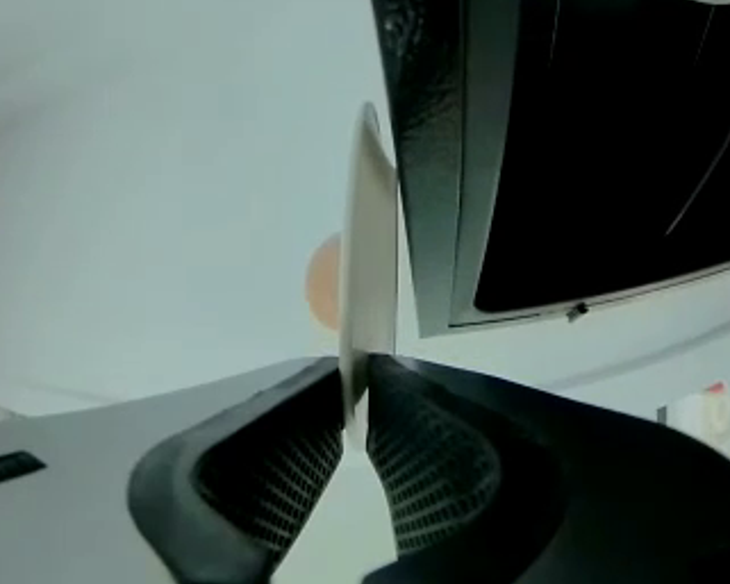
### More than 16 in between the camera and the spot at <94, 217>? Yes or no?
Yes

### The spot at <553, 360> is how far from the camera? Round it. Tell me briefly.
I'd estimate 24 in.

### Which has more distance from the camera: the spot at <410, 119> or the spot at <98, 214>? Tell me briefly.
The spot at <98, 214> is further.

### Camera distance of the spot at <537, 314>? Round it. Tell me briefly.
I'd say 9 in.

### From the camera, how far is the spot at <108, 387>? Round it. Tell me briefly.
30 in or so.

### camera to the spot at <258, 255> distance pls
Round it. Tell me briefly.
26 in, roughly.

